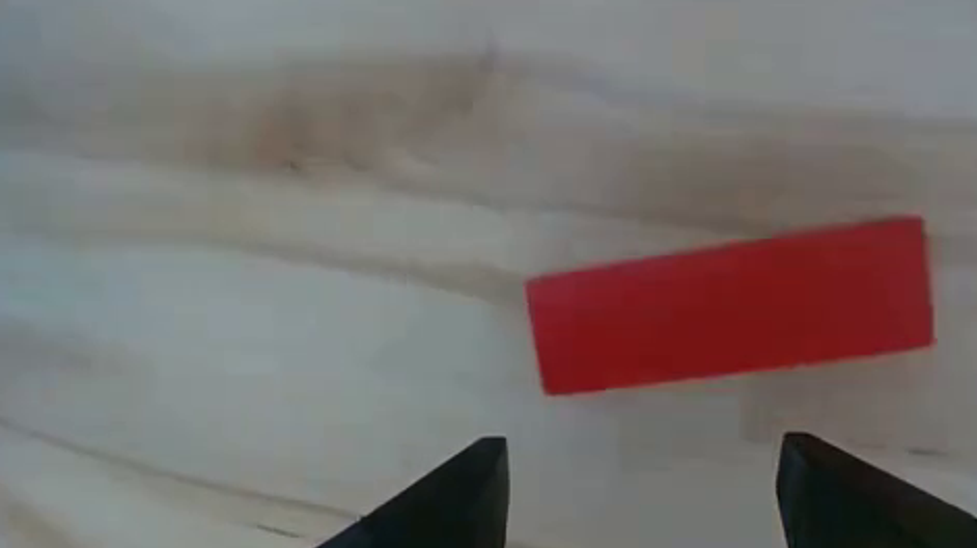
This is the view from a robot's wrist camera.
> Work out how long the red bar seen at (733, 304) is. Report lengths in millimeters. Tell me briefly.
The length of the red bar seen at (733, 304) is about 83 mm.
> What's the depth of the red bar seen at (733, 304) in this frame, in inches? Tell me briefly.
The estimated depth of the red bar seen at (733, 304) from the camera is 5.5 in.
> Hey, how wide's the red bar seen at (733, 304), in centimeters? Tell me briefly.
The real width of the red bar seen at (733, 304) is roughly 2.7 cm.
